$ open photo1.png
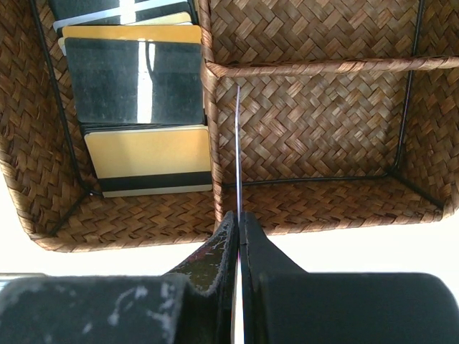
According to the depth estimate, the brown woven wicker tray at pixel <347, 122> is 9.5 in from the camera.
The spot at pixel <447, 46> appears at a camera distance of 7.5 in.
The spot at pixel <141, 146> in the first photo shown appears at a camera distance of 8.9 in.
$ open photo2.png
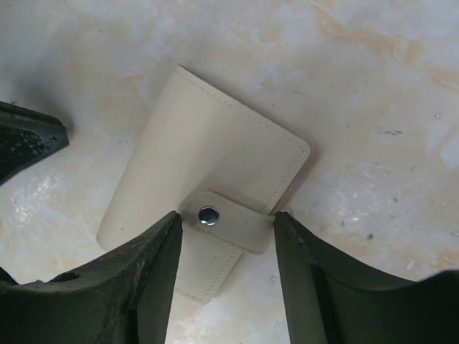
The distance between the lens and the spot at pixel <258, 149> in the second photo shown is 5.9 in.
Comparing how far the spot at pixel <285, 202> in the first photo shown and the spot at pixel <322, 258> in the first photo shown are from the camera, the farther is the spot at pixel <322, 258> in the first photo shown.
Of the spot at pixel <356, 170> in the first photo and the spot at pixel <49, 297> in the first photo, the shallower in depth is the spot at pixel <49, 297> in the first photo.
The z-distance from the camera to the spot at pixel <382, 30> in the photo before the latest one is 8.5 in.
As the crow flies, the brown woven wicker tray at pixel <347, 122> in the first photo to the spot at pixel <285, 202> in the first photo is 3.3 in.
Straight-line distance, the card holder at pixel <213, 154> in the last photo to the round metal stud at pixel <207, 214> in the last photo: 1.2 in.
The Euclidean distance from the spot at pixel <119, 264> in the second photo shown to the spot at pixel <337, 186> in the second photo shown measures 4.4 in.
